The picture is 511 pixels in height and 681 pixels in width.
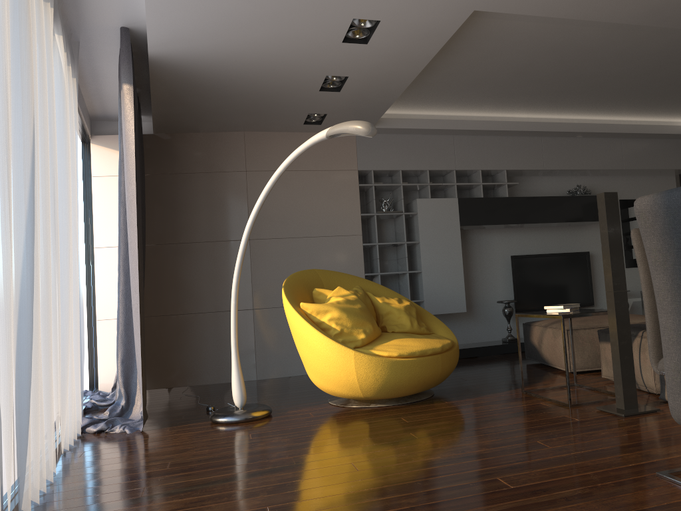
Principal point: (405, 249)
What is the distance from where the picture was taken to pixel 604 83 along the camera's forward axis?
5811 millimetres

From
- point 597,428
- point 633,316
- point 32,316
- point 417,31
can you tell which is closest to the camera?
point 32,316

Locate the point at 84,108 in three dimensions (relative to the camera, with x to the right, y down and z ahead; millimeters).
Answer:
(-2867, -1260, 5232)

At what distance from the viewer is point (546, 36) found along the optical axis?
15.1ft

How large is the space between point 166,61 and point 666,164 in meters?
6.09

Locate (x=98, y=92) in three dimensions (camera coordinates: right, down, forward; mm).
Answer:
(-2673, -1376, 5112)

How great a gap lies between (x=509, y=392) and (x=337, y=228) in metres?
2.72

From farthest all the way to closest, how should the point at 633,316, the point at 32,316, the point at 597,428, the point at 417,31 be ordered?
1. the point at 633,316
2. the point at 417,31
3. the point at 597,428
4. the point at 32,316

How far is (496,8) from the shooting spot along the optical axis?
368 cm

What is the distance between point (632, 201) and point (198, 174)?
17.8ft

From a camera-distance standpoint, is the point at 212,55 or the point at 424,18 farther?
the point at 212,55

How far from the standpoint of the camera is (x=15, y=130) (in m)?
2.29

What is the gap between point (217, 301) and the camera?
18.9 ft

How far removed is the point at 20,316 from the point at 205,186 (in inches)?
148

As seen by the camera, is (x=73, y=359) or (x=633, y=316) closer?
(x=73, y=359)

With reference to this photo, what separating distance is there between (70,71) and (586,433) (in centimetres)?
383

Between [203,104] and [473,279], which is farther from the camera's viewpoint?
[473,279]

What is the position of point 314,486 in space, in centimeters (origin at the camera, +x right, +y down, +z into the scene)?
(-37, 98, 242)

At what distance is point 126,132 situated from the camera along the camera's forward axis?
12.9 feet

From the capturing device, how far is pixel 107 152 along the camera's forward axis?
574cm

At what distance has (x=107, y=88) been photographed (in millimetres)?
5050

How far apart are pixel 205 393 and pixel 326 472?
2.91m

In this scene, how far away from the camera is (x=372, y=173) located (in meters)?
6.31
